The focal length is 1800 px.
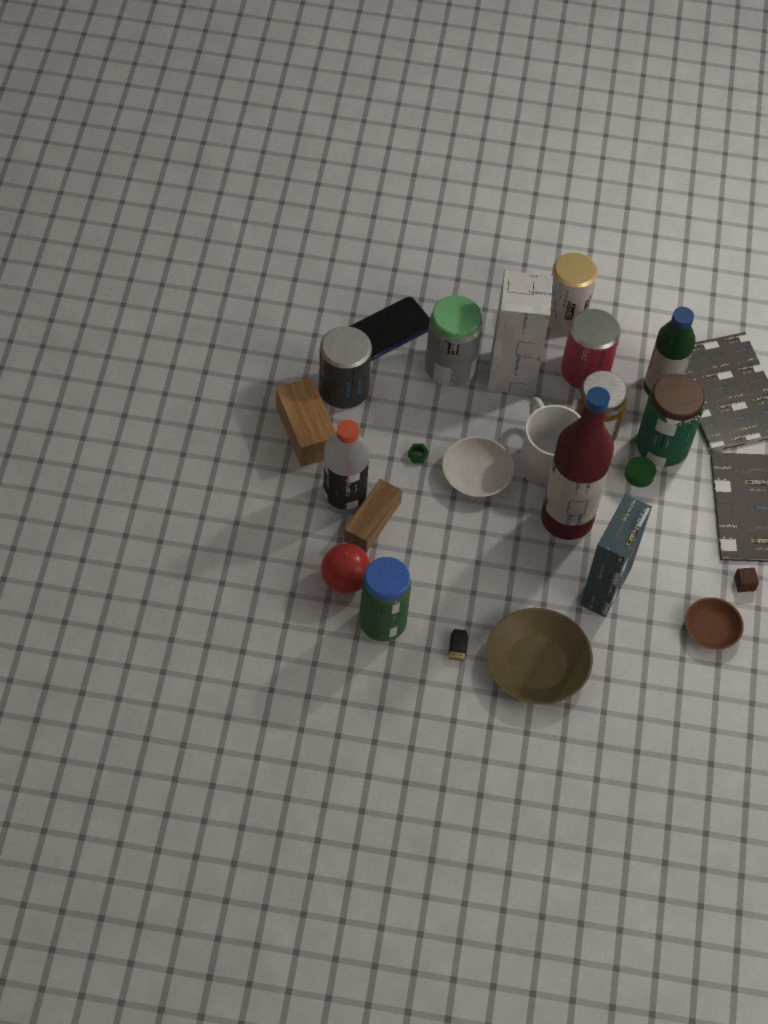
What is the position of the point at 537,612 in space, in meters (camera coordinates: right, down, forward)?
(0.210, 0.137, 2.462)

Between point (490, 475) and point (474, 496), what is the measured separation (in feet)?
0.187

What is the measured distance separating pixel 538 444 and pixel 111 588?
650 mm

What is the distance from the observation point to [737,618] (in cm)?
248.0

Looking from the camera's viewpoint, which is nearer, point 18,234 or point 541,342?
point 541,342

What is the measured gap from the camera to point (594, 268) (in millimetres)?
2649

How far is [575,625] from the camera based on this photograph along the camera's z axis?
2452 millimetres

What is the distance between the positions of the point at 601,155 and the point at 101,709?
4.059 ft

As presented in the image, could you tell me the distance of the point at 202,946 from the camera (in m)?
2.223

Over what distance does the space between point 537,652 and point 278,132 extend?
1.008m

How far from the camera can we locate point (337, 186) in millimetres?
2868

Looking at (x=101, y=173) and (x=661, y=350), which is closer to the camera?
(x=661, y=350)

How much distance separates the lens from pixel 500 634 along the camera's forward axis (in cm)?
244.7

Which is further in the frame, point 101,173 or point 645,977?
point 101,173

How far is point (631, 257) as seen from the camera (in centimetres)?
282.0

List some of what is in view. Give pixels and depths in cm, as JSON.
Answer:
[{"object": "bowl", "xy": [714, 623], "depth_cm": 248.6}, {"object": "block", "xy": [746, 579], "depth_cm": 249.9}]

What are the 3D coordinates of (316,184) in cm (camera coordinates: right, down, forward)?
(-10.7, -52.1, 286.9)

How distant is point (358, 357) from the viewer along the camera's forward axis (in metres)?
2.561
